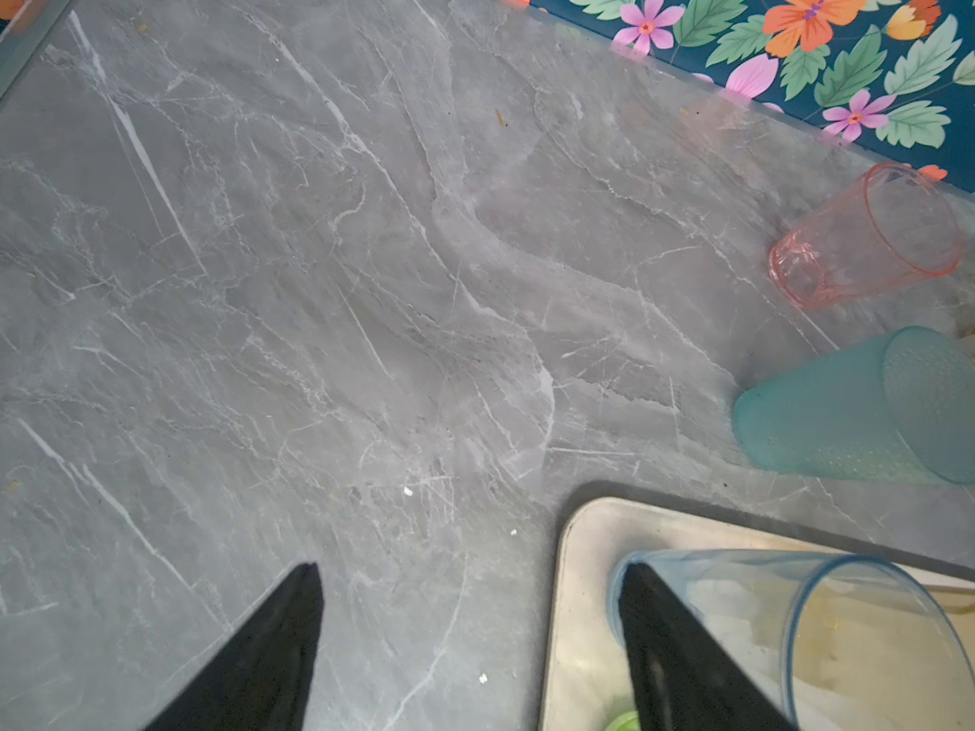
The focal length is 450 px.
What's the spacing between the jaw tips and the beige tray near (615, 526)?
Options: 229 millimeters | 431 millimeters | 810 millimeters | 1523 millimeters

229 millimeters

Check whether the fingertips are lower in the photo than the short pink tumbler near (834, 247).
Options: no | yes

yes

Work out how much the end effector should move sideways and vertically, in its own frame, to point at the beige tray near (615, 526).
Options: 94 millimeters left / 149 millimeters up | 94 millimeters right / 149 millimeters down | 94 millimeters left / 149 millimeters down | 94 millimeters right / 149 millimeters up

94 millimeters right / 149 millimeters down

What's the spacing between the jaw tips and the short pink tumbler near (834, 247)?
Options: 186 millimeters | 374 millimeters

374 millimeters

